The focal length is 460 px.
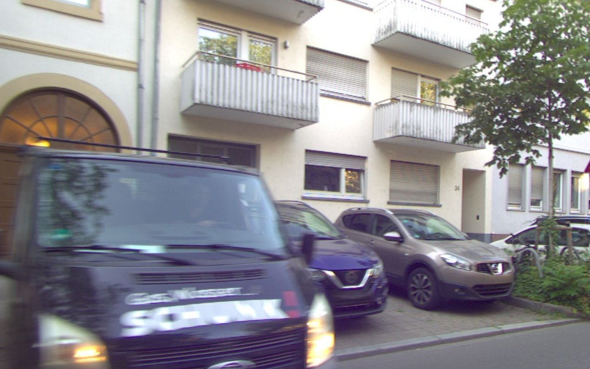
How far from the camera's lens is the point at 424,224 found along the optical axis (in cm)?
851

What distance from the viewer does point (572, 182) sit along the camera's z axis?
1954 cm

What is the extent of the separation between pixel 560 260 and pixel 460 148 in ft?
23.1

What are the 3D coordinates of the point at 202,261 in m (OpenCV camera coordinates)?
(-0.57, 0.46, 2.89)

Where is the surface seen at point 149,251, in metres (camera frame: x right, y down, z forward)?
(-0.89, 0.40, 2.87)

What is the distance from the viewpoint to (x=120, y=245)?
9.62 ft

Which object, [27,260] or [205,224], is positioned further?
[205,224]

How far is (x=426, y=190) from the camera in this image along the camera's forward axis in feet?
49.4

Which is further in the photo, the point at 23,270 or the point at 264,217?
the point at 264,217

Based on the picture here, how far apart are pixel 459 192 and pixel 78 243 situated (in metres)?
16.2

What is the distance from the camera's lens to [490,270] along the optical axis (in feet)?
23.9

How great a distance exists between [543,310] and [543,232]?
1902 mm

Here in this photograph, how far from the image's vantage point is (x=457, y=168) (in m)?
15.6

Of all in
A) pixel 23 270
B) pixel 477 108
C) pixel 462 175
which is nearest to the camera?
pixel 23 270

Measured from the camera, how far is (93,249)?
9.45ft

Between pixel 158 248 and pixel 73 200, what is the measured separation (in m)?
1.44

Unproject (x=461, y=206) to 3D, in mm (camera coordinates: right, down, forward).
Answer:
(6243, 789, 16962)

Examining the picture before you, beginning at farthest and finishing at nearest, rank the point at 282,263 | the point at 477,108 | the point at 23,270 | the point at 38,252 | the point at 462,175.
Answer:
the point at 462,175, the point at 477,108, the point at 282,263, the point at 38,252, the point at 23,270

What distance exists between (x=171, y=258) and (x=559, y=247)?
31.8 ft

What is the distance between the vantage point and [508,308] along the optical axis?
7646 mm

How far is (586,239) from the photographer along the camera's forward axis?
963 centimetres

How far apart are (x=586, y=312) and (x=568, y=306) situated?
40 cm

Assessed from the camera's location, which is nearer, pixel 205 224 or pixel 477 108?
pixel 205 224
